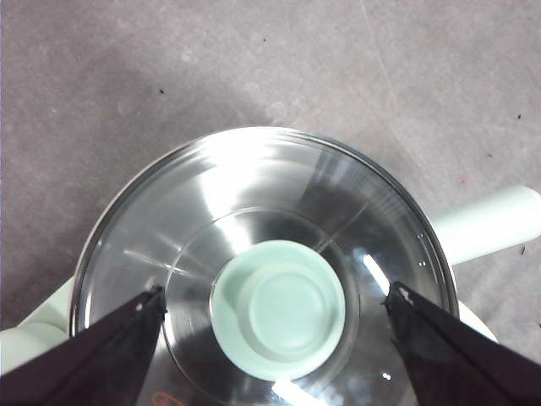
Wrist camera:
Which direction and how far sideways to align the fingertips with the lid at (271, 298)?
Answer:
Left by 0.1 inches.
